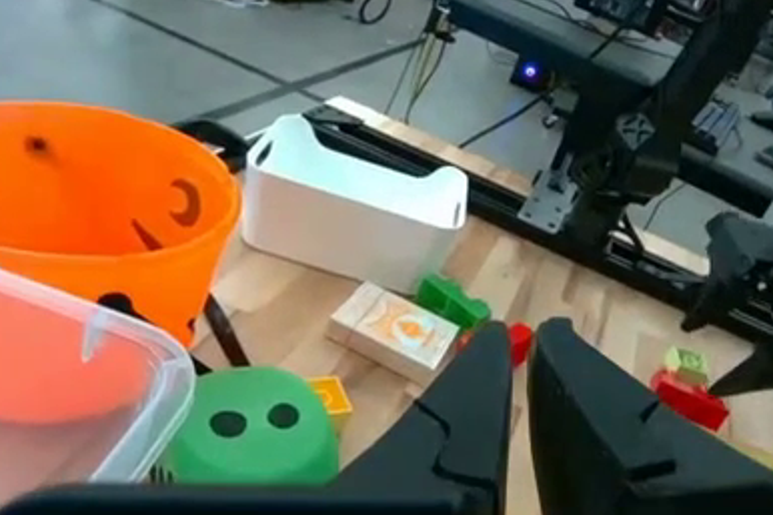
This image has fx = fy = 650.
Is the bucket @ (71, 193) right of the gripper or left of it?
left
If the gripper moves 6.2 in in the direction it points, is it still short of the bucket, or not?
yes
